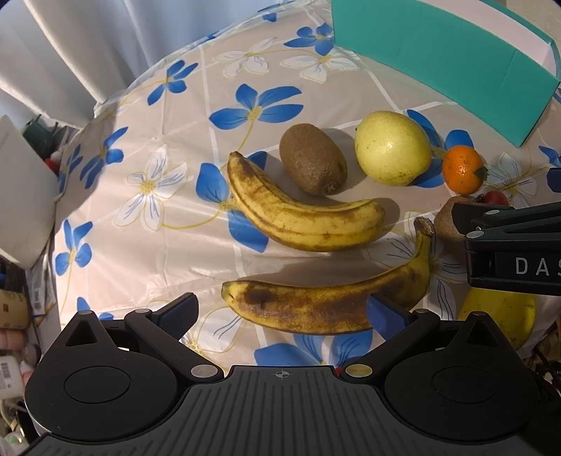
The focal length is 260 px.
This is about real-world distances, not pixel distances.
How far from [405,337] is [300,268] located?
0.428 feet

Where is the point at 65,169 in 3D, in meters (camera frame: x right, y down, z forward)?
(-0.379, -0.108, 0.336)

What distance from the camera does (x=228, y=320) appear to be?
19.8cm

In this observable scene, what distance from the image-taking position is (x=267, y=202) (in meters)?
0.19

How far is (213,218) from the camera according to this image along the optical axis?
0.764ft

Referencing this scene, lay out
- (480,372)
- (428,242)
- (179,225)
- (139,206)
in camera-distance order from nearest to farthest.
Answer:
(480,372) < (428,242) < (179,225) < (139,206)

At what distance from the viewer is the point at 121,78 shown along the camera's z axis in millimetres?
390

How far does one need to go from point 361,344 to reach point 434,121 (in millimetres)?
231

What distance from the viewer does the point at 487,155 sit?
20.1 cm

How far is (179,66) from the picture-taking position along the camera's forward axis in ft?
1.17

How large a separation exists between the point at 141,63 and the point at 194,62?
156 millimetres

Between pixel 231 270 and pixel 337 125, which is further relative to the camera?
pixel 337 125

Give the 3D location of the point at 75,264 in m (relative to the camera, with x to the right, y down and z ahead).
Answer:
(-0.259, 0.041, 0.255)

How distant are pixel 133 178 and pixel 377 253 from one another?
0.912ft

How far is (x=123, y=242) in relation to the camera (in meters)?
0.25

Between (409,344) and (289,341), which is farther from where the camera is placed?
(289,341)

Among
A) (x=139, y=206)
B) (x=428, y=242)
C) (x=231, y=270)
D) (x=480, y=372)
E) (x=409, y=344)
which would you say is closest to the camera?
(x=480, y=372)

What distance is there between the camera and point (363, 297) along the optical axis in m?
0.16

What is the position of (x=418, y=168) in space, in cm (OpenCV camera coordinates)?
(10.2, -4.7, 17.2)

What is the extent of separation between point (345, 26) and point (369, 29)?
3.6cm

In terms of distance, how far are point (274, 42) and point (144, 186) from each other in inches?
11.37

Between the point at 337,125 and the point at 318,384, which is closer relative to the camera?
the point at 318,384

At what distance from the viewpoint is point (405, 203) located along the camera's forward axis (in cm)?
20.3
